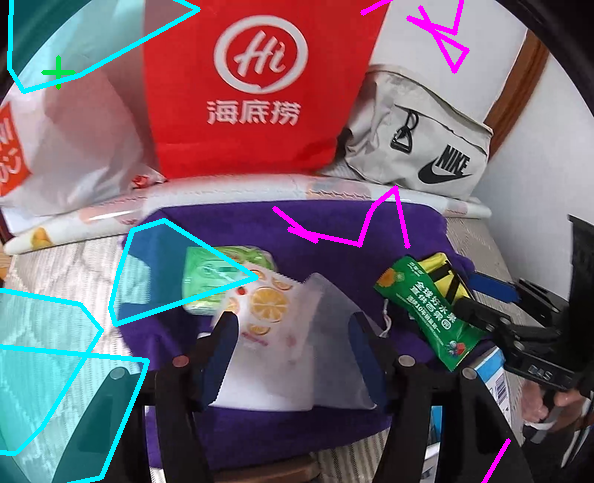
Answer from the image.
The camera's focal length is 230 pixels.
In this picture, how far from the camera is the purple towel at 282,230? approximately 22.1cm
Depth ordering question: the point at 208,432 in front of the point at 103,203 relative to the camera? yes
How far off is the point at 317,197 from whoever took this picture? approximately 22.8cm
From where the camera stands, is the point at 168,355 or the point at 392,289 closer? the point at 168,355
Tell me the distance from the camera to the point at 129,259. approximately 18.6cm
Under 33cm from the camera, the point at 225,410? yes
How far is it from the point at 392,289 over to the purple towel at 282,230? approximately 12.4cm
